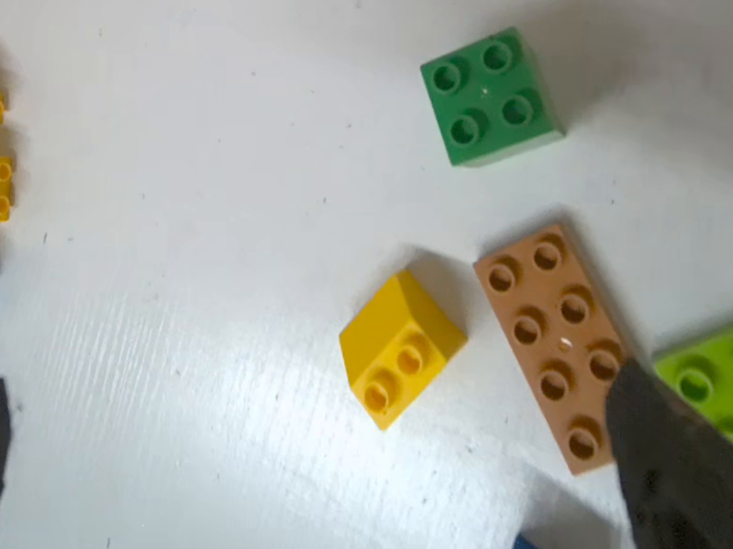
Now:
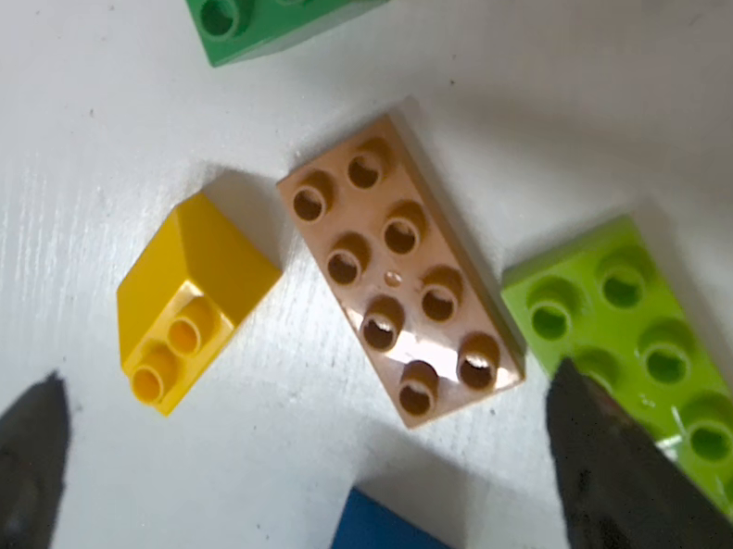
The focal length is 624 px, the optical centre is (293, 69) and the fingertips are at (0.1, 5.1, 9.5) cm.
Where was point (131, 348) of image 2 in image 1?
[359, 372]
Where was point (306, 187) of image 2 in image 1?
[498, 266]
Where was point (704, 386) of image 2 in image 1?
out of view
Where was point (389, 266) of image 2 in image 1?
[562, 334]
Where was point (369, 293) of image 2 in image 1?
[545, 354]
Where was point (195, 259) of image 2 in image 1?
[414, 309]
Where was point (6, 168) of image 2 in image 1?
[251, 236]
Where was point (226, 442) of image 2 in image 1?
[408, 483]
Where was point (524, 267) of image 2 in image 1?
[671, 348]
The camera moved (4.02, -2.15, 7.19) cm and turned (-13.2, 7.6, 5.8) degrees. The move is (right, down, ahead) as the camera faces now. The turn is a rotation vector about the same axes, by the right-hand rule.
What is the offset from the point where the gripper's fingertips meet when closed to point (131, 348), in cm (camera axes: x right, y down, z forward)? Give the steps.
Match in image 1: (359, 372)
Lens distortion: small
With the camera's turn undone = (359, 372) rotated by (13.2, -7.6, -5.8) degrees = (295, 205)
Disparity in x = 295 - 131 = 164 px
Pixels from centre = 295 - 293 = 2 px
Depth = (focal length · move right - pixels from centre · move ahead) / disparity = (624 · 4.02 - 2 · 7.19) / 164 = (2508.48 - 14.38) / 164 = 2494.1 / 164 = 15.2 cm
Right of the camera ≈ -4.0 cm
Down from the camera ≈ 6.4 cm
Offset = (right, down, depth) - fingertips = (-4.0, 6.4, 15.2) - (0.1, 5.1, 9.5) = (-4.1, 1.3, 5.7) cm
If I closed now, would that point be between the fingertips? no
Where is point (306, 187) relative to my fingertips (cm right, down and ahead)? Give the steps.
Match in image 1: (498, 266)
Lens distortion: small
With the camera's turn undone = (498, 266) rotated by (13.2, -7.6, -5.8) degrees = (414, 96)
Disparity in x = 414 - 306 = 108 px
Pixels from centre = 414 - 293 = 121 px
Depth = (focal length · move right - pixels from centre · move ahead) / disparity = (624 · 4.02 - 121 · 7.19) / 108 = (2508.48 - 869.99) / 108 = 1638.49 / 108 = 15.2 cm
Right of the camera ≈ 0.3 cm
Down from the camera ≈ 2.7 cm
Offset = (right, down, depth) - fingertips = (0.3, 2.7, 15.2) - (0.1, 5.1, 9.5) = (0.2, -2.4, 5.7) cm
If I closed now, would that point be between the fingertips? no
